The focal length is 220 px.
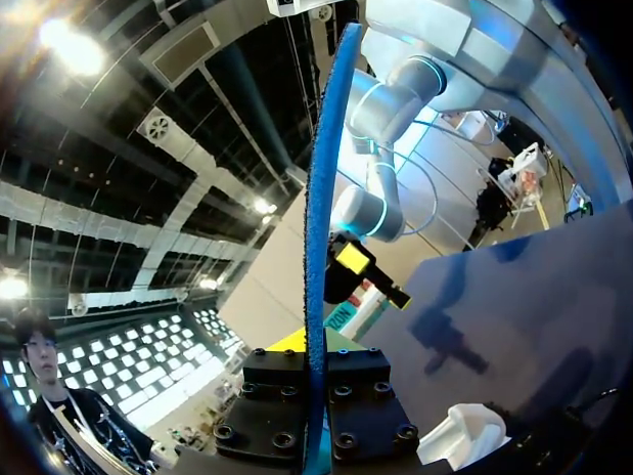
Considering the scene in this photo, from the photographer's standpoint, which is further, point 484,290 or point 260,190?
point 260,190

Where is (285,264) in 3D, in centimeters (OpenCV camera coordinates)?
(-33.9, 29.9, 236.5)

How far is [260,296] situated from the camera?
7.936 ft

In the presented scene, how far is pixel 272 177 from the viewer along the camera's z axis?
726.0 centimetres

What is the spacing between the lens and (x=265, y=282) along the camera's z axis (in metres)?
2.41

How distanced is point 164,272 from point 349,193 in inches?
296.98

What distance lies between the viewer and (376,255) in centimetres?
214.2

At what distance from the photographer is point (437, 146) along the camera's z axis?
2.17 m

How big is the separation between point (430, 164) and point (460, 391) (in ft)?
8.14

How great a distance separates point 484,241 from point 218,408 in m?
8.72

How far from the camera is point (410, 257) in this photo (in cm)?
206.1

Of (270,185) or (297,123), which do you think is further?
(270,185)

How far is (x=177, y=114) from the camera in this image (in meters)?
3.45

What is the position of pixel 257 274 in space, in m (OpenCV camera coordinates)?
(-0.693, 0.433, 2.437)

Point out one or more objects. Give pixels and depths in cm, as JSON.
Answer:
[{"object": "insole", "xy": [320, 199], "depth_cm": 6.8}]

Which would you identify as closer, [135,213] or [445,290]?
[445,290]

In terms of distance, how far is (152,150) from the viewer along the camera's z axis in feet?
11.82

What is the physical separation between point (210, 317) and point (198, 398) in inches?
126.97
